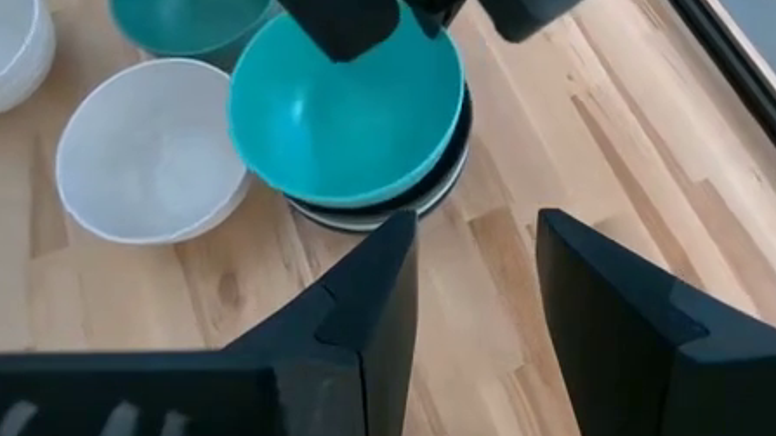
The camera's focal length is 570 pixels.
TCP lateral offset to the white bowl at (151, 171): 10 inches left
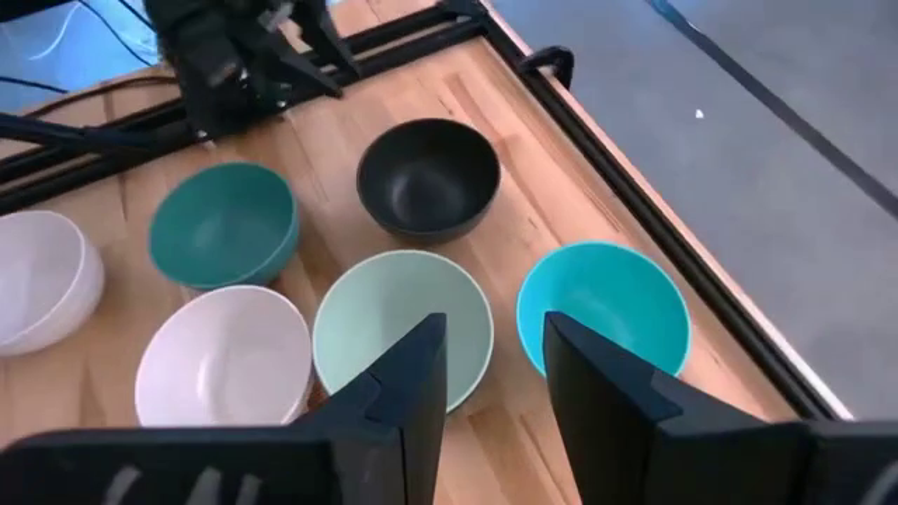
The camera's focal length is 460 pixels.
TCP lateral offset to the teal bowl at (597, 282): 5 inches right
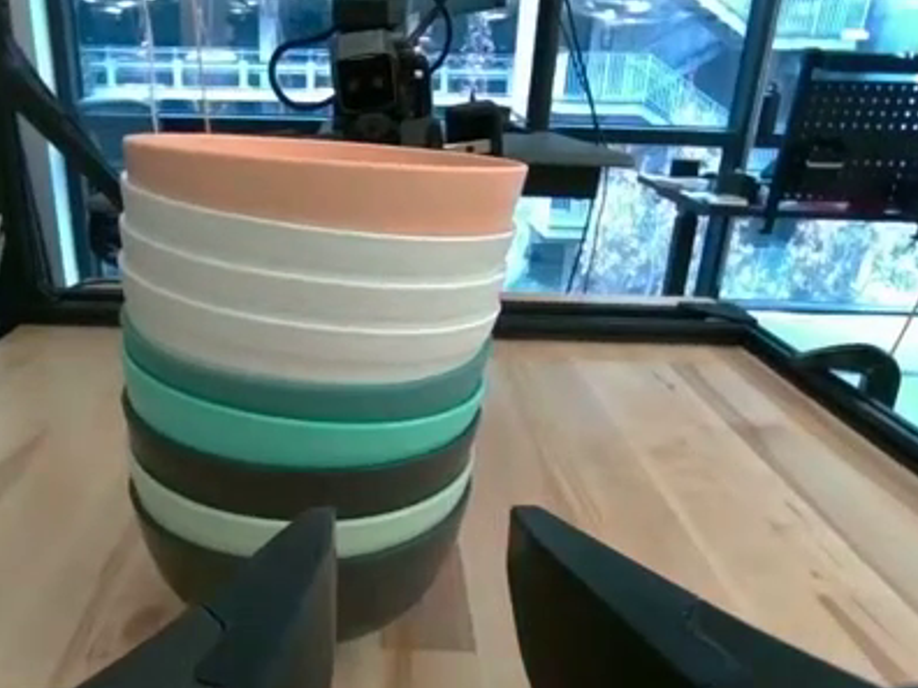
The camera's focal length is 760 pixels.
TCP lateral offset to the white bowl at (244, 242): 2 inches left
